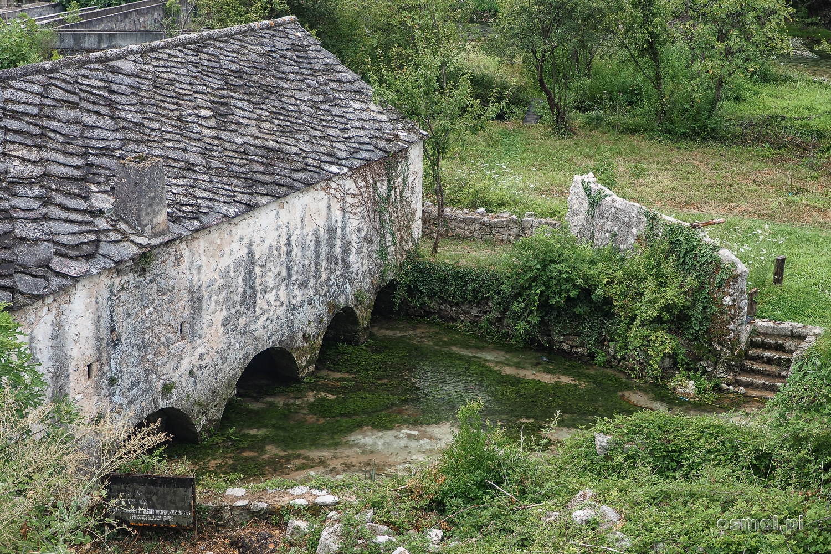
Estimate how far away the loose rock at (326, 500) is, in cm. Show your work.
Edge pixels: (313, 501), (338, 499)
Real size ≈ 28.1 cm
Apparent size = sqrt((338 - 313)^2 + (501 - 499)^2) = 25 px
Focal length ≈ 810 px
Distance from the camera = focal length * real size / apparent size = 810 * 28.1 / 25 = 910.4 cm
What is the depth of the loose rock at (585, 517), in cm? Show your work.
Edge pixels: (572, 518), (596, 515)
Real size ≈ 24.1 cm
Apparent size = sqrt((596 - 572)^2 + (518 - 515)^2) = 24 px
Distance from the camera = focal length * real size / apparent size = 810 * 24.1 / 24 = 813.4 cm
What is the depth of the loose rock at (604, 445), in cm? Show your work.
Edge pixels: (602, 433), (602, 456)
Real size ≈ 28.6 cm
Apparent size = 456 - 433 = 23 px
Distance from the camera = focal length * real size / apparent size = 810 * 28.6 / 23 = 1007.2 cm
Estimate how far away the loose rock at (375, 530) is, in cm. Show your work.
Edge pixels: (363, 525), (389, 531)
Real size ≈ 27.6 cm
Apparent size = sqrt((389 - 363)^2 + (531 - 525)^2) = 27 px
Distance from the camera = focal length * real size / apparent size = 810 * 27.6 / 27 = 828.0 cm
